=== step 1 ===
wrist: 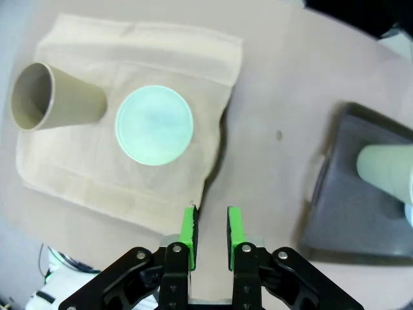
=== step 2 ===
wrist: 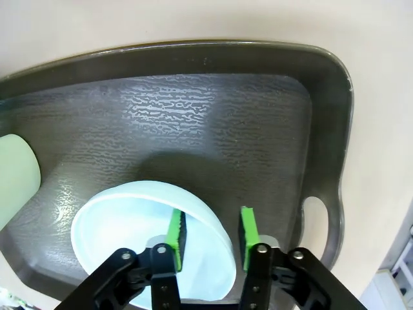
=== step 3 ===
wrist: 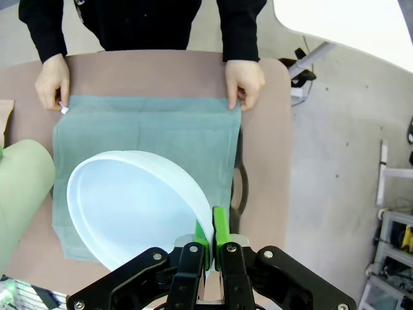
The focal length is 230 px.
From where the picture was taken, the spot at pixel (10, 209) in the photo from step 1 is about 425 mm away.
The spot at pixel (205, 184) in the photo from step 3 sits 471 mm from the camera.
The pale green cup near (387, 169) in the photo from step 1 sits 261 mm from the camera.
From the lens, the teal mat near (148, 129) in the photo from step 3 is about 457 mm away.
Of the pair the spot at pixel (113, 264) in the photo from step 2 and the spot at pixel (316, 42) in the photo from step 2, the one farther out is the spot at pixel (316, 42) in the photo from step 2.
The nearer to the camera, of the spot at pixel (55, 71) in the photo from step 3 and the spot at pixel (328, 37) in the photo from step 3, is the spot at pixel (55, 71) in the photo from step 3.
